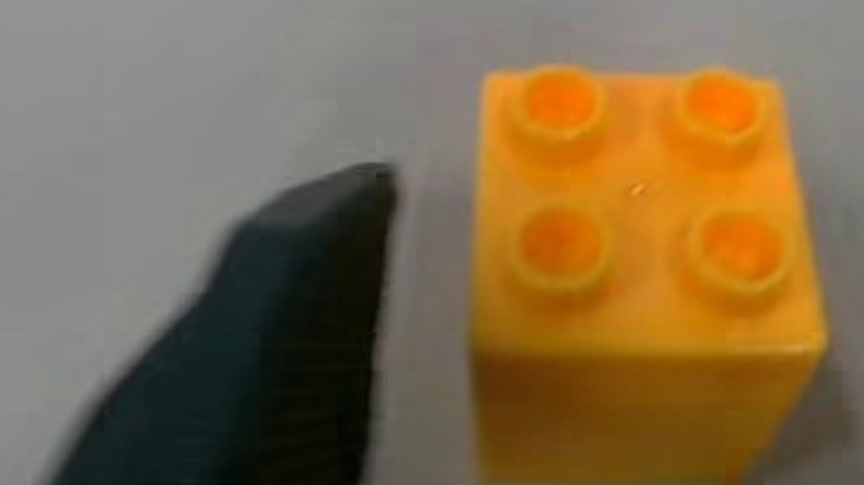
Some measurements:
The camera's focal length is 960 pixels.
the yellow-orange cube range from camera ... 8.9 cm
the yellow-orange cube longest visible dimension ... 4.6 cm
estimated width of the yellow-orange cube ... 3.2 cm
